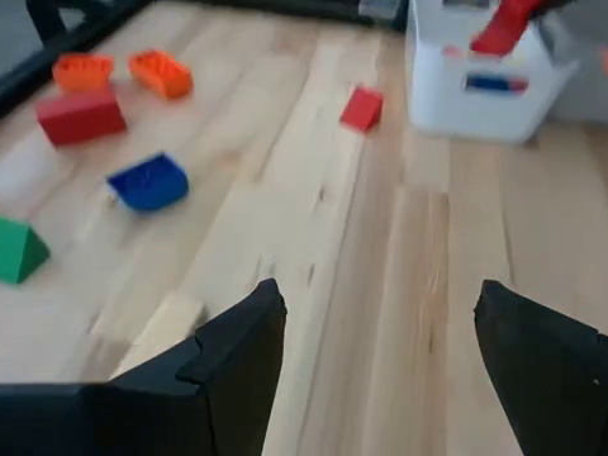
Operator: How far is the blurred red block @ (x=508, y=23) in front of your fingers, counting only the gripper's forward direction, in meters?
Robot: 0.277 meters
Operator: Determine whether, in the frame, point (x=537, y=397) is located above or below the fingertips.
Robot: below
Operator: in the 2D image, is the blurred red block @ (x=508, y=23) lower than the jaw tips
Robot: no
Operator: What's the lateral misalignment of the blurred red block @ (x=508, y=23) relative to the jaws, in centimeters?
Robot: 12.7 centimeters right
